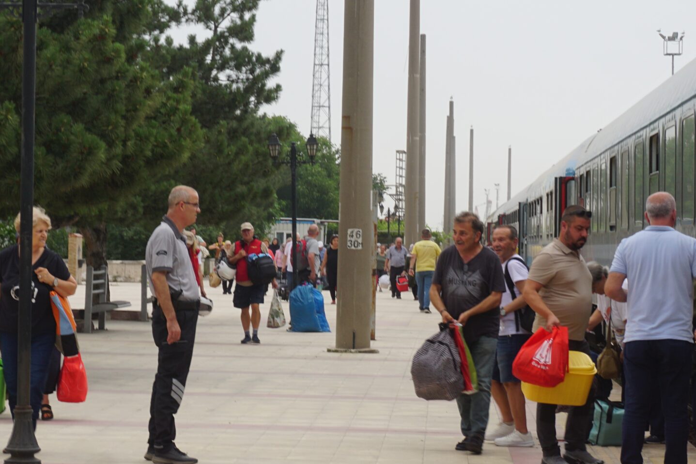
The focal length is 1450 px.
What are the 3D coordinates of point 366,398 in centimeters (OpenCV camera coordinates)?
(19, 170, 1475)

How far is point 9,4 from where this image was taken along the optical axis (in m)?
11.1

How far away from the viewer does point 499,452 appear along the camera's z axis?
36.5ft

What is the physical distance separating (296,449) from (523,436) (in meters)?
1.88

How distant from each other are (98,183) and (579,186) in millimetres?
9143

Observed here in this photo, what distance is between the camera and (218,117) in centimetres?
3063

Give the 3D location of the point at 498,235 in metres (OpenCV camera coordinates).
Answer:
(1.18, 0.03, 11.40)

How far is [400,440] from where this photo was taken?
11.6 meters

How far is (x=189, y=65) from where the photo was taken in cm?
2450

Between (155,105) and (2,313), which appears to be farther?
(155,105)

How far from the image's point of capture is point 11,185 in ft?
54.2

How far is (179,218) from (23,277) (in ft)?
3.77

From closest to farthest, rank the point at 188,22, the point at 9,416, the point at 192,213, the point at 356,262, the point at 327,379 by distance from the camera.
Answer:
1. the point at 192,213
2. the point at 9,416
3. the point at 327,379
4. the point at 356,262
5. the point at 188,22

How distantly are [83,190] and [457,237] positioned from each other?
9120mm

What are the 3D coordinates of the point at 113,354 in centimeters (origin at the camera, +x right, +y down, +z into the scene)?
(-322, 168, 1982)

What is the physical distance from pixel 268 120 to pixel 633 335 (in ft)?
76.3

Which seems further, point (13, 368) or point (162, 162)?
point (162, 162)

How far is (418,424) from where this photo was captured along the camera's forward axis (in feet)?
41.8

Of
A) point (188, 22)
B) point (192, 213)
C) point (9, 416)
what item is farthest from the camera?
point (188, 22)

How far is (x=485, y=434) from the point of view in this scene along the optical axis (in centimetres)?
1126

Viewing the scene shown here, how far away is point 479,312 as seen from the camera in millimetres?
10665

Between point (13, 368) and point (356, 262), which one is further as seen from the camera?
point (356, 262)

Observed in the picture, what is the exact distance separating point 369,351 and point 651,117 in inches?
258
